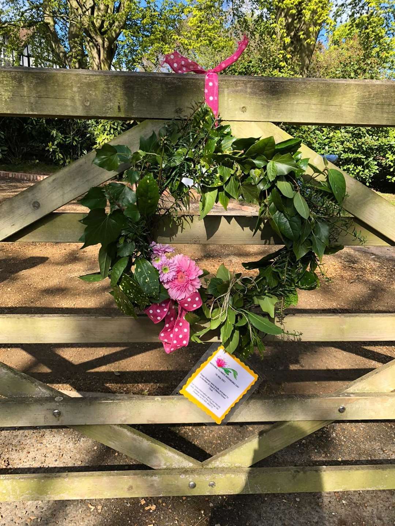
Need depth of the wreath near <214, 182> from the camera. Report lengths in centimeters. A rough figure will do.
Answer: 73
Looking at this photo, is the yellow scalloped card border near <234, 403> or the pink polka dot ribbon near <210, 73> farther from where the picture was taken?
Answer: yellow scalloped card border
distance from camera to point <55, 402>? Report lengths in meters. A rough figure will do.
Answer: 0.86
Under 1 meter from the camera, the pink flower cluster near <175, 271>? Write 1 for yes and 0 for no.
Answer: 1
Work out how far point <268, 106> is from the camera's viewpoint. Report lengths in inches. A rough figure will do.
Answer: 30
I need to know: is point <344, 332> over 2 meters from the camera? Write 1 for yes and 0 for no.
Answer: 0
